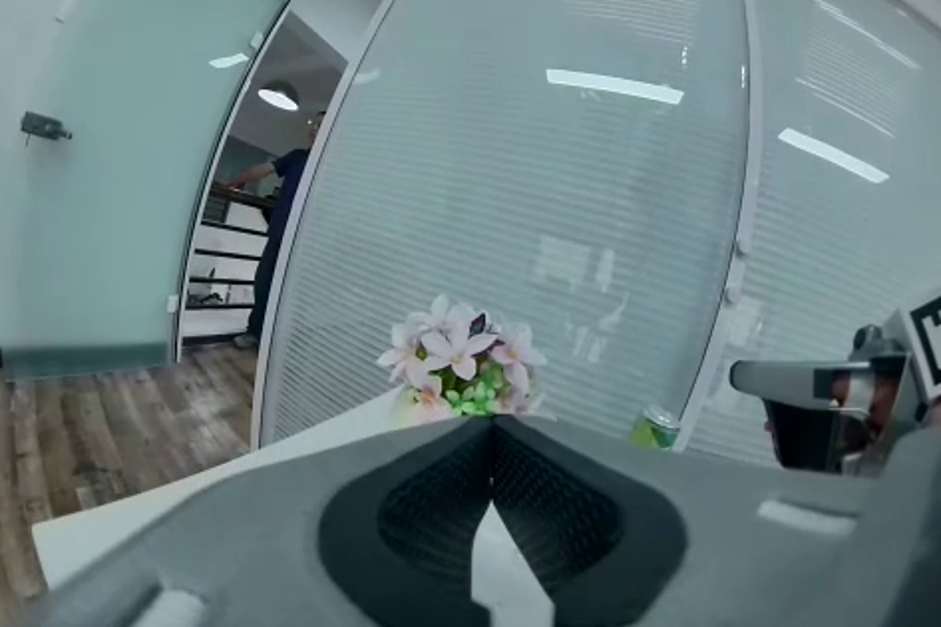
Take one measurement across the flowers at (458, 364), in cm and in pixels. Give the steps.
Real size ~ 16.6 cm
Endpoints: (390, 340), (540, 395)
Apparent size = sqrt((540 - 390)**2 + (395 - 340)**2) = 160 px
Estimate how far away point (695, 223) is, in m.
0.531
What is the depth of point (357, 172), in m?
0.774
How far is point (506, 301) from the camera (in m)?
0.628
